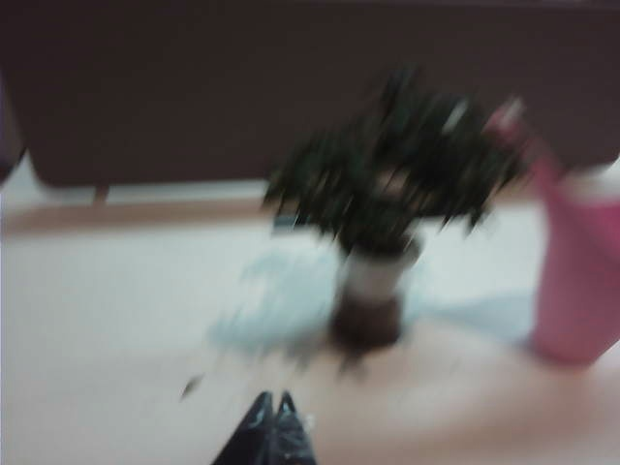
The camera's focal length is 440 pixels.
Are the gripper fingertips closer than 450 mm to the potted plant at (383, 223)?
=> yes
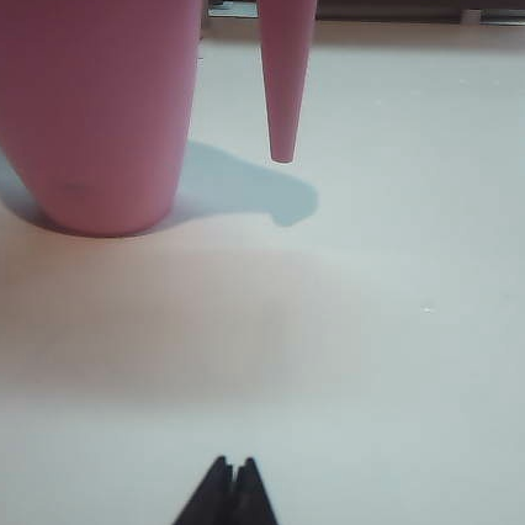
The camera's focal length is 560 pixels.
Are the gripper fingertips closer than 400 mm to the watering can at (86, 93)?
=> yes
